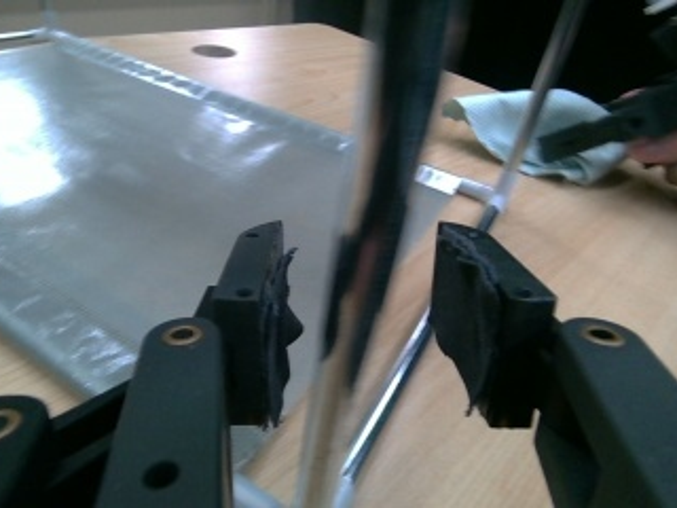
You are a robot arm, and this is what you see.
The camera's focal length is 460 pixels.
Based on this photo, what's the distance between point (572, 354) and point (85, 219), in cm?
24.7

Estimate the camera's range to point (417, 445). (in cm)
17.2

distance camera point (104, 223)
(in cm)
24.2

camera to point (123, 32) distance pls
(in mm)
1496

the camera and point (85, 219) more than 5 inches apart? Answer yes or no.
yes

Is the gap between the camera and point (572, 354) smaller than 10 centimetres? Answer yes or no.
yes

